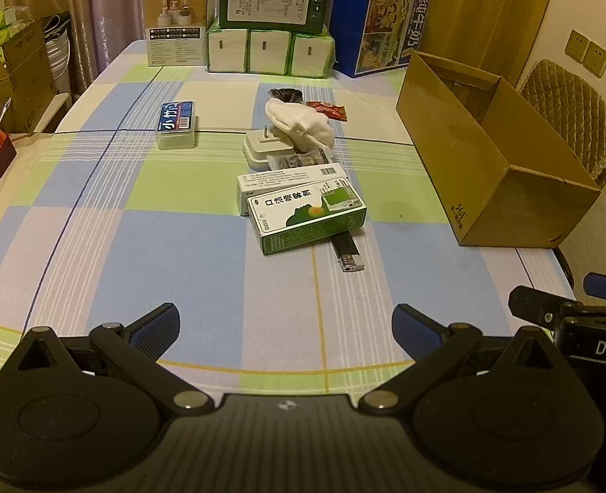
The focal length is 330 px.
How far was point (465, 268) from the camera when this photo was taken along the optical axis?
36.1 centimetres

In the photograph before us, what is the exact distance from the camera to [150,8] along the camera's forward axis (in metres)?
0.465

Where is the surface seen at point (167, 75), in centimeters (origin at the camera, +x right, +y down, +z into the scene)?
(-27.4, -34.7, 55.6)

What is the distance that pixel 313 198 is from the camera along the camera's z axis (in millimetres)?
340

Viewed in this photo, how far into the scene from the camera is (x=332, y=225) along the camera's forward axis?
337 mm

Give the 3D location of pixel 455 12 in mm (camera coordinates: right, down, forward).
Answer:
(452, -657, 677)

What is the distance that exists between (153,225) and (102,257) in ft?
0.226

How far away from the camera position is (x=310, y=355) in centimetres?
27.5

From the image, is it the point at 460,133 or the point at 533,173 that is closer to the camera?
the point at 533,173

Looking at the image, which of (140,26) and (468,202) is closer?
(468,202)

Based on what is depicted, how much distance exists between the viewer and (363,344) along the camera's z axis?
28.7cm

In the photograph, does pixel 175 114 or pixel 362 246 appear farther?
pixel 175 114

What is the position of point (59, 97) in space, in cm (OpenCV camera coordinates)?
(-111.1, -67.1, 106.5)

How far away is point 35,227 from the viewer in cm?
29.9

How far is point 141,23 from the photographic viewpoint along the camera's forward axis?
1.190 metres

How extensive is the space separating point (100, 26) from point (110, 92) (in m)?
1.199

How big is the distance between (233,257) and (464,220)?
0.278 metres

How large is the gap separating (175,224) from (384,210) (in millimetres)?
252

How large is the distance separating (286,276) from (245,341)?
0.261 ft

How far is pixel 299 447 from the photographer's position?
0.163 feet

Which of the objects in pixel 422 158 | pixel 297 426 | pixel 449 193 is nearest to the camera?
pixel 297 426

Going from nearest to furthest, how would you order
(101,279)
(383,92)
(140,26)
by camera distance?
(101,279) < (383,92) < (140,26)

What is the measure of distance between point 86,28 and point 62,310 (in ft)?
5.370
